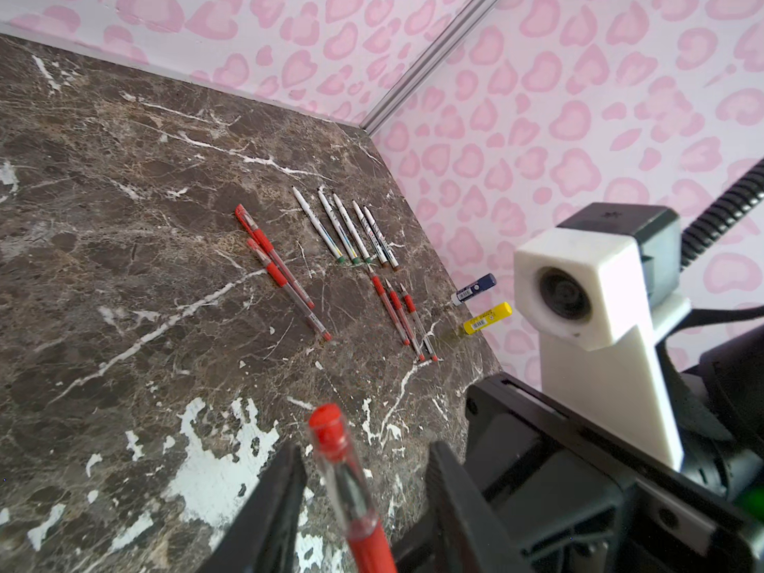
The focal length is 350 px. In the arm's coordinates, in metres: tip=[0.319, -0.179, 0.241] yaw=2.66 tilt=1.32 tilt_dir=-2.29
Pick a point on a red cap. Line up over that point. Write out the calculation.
Red cap: at (325, 421)
Where the gripper would land: (358, 463)
Gap right in the picture ≈ -0.014 m
Gap up in the picture ≈ 0.006 m
Picture right, in the arm's axes = (cos(yaw), sin(yaw)) = (cos(2.66), sin(2.66)) = (-0.886, 0.463)
Picture up, in the arm's axes = (-sin(yaw), cos(yaw)) = (-0.463, -0.886)
Move = gap right * picture right + gap up * picture up = -0.014 * (-0.886, 0.463) + 0.006 * (-0.463, -0.886) = (0.010, -0.012) m
New position = tip + move = (0.319, -0.179) + (0.010, -0.012) = (0.329, -0.191) m
Distance to move = sqrt(0.010^2 + (-0.012)^2) = 0.016 m
Lined up before moving (within 0.02 m)? 0.016 < 0.02, so yes
